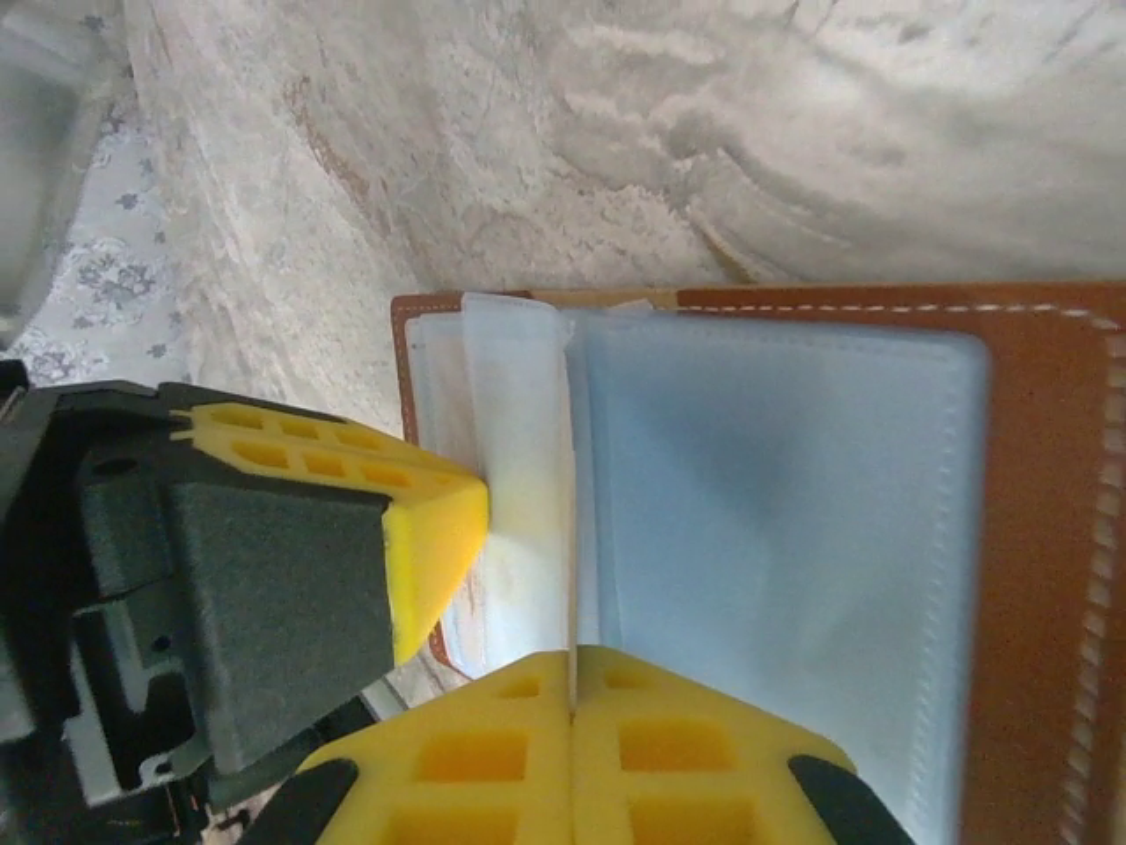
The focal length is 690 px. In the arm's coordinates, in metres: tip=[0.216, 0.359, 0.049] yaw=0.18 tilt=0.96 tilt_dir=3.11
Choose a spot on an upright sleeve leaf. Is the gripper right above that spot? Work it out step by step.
Upright sleeve leaf: at (572, 530)
Where the gripper would land: (705, 621)
Error right in the image ≈ -0.029 m
Error up in the image ≈ 0.006 m
Image right, in the arm's axes = (cos(yaw), sin(yaw)) = (cos(0.18), sin(0.18)) = (0.984, 0.179)
Image up, in the arm's axes = (-sin(yaw), cos(yaw)) = (-0.179, 0.984)
Move = error right · image right + error up · image up = -0.029 · (0.984, 0.179) + 0.006 · (-0.179, 0.984) = (-0.030, 0.001) m
New position = tip + move = (0.216, 0.359) + (-0.030, 0.001) = (0.186, 0.360) m
Length of the move = √((-0.030)² + 0.001²) = 0.030 m
Lined up (within 0.02 m)? 0.030 ≥ 0.02, so no
